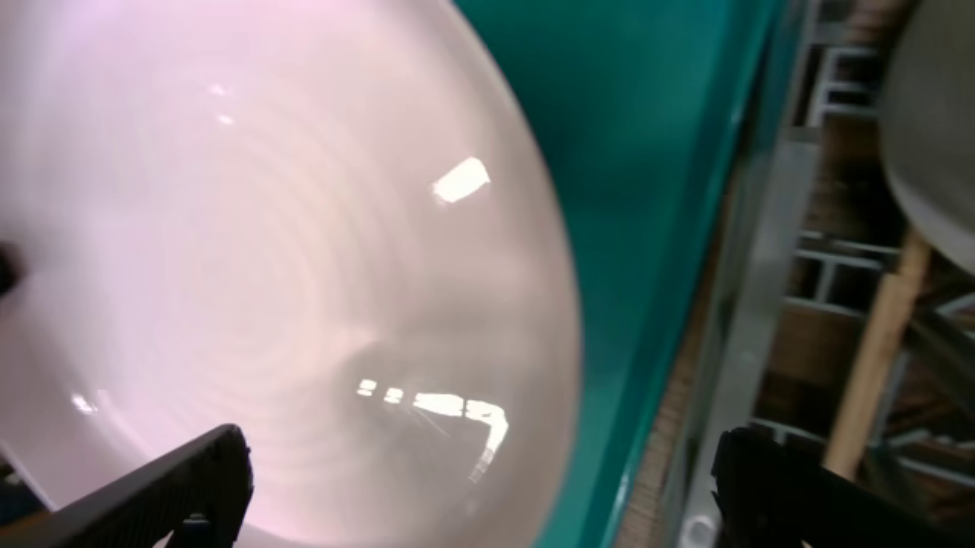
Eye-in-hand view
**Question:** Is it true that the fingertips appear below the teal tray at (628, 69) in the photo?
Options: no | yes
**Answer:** yes

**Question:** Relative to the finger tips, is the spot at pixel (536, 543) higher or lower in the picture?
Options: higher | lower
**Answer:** lower

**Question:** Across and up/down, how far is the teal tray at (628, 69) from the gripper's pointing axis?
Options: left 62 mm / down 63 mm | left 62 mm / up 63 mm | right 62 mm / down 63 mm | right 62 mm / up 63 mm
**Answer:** right 62 mm / up 63 mm

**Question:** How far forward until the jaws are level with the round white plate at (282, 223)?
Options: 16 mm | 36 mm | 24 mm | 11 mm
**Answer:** 36 mm

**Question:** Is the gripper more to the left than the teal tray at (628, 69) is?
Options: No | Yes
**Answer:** Yes

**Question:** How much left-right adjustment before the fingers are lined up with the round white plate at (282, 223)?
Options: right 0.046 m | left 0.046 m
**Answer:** left 0.046 m

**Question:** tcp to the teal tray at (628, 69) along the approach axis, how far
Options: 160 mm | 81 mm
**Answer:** 160 mm

